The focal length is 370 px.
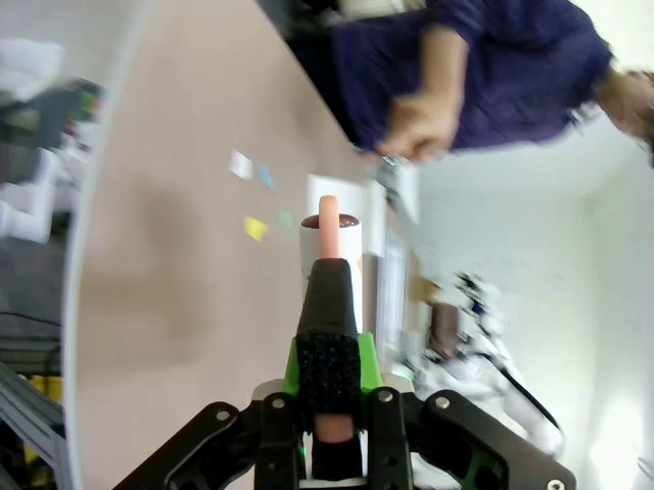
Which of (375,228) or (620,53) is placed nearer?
(375,228)

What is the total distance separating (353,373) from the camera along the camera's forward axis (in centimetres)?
11.0

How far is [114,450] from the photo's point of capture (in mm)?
201

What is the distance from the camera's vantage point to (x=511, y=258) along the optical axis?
12.454 ft

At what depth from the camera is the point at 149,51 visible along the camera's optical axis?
221mm

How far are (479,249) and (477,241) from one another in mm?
98

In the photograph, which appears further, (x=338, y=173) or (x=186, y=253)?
(x=338, y=173)

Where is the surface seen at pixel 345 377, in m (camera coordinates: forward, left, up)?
(0.109, -0.004, -0.035)

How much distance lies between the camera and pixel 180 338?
0.908 feet

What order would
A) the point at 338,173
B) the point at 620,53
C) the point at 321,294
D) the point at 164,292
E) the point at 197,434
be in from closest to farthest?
1. the point at 197,434
2. the point at 321,294
3. the point at 164,292
4. the point at 338,173
5. the point at 620,53

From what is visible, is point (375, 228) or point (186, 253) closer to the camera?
point (186, 253)

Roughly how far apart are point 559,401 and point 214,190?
414.5 centimetres

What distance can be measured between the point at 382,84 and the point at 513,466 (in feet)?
2.587

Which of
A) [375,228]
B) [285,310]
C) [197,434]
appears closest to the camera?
[197,434]

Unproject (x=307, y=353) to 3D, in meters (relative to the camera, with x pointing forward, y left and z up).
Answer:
(0.109, 0.008, -0.027)

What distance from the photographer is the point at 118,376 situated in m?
0.213

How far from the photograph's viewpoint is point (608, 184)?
9.116 ft

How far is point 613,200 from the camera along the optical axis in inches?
105.98

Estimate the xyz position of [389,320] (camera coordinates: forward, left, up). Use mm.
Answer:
(1142, -175, -176)

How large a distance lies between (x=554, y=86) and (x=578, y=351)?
11.800 ft

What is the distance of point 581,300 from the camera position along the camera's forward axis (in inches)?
131.22

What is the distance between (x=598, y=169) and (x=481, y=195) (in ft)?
4.848

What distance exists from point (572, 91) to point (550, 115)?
8.7 cm
